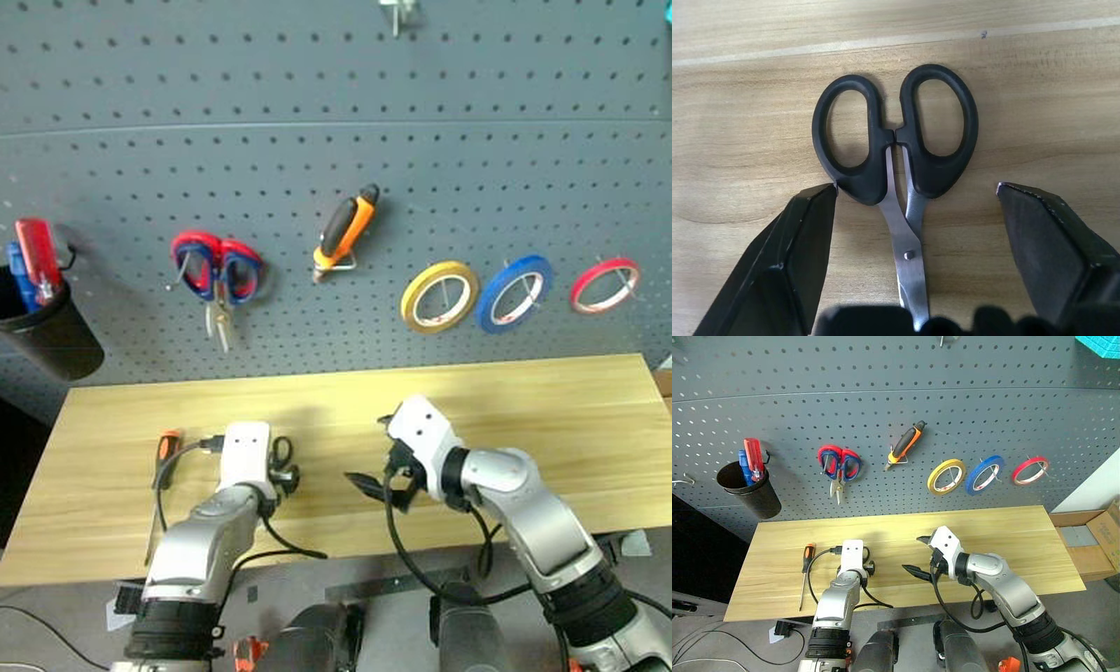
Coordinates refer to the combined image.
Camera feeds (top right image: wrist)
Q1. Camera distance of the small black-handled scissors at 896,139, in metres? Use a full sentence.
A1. The depth of the small black-handled scissors at 896,139 is 0.111 metres.

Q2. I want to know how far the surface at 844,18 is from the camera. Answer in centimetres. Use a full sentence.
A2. The camera sees the surface at 844,18 at a depth of 12.9 centimetres.

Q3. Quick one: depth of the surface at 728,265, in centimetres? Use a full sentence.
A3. Along the camera's viewing axis, the surface at 728,265 is 11.7 centimetres out.

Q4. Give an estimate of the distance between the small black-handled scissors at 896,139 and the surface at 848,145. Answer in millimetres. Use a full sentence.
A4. The real-world distance between the small black-handled scissors at 896,139 and the surface at 848,145 is approximately 22 millimetres.

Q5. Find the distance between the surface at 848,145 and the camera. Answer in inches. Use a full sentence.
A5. The surface at 848,145 sits 4.7 inches from the camera.

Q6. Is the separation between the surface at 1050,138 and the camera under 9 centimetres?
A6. No.

